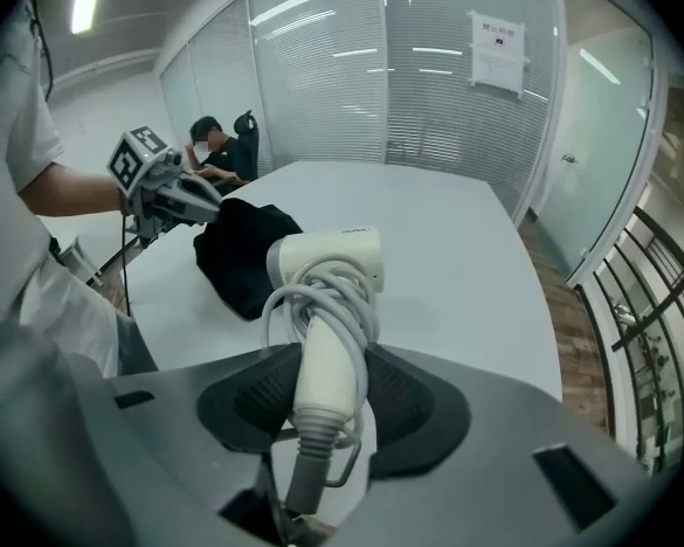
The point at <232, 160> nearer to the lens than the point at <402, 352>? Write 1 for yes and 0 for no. 0
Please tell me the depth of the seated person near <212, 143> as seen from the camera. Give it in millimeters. ~959 millimetres.
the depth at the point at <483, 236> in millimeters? ~335 millimetres.
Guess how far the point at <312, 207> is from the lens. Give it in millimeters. ~467 millimetres.
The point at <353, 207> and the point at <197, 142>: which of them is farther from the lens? The point at <197, 142>.
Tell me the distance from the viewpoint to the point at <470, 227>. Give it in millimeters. ~362 millimetres.
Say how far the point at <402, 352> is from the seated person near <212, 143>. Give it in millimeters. ~1680 millimetres.
